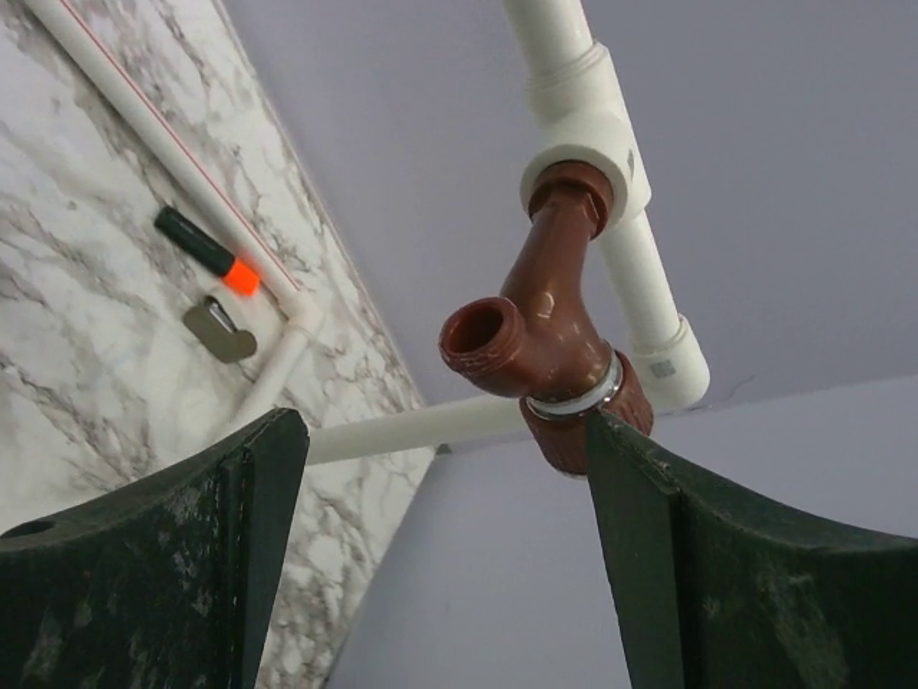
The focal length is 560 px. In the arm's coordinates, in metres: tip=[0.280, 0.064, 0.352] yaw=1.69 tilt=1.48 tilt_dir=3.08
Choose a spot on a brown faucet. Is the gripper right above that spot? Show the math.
Brown faucet: pixel (527, 343)
Where the gripper would land: (441, 422)
Error right in the picture ≈ -0.014 m, ignoring height (the point only appears right of the landing spot because of the viewpoint)
Error up in the picture ≈ 0.009 m
Picture right, in the arm's axes = (cos(yaw), sin(yaw)) = (cos(1.69), sin(1.69)) = (-0.119, 0.993)
Picture up, in the arm's axes = (-sin(yaw), cos(yaw)) = (-0.993, -0.119)
Move = error right * picture right + error up * picture up = -0.014 * (-0.119, 0.993) + 0.009 * (-0.993, -0.119) = (-0.007, -0.015) m
Goal = tip + move = (0.280, 0.064) + (-0.007, -0.015) = (0.273, 0.049) m
Distance to move = sqrt((-0.007)^2 + (-0.015)^2) = 0.017 m
Lined up (within 0.02 m)? 0.017 < 0.02, so yes
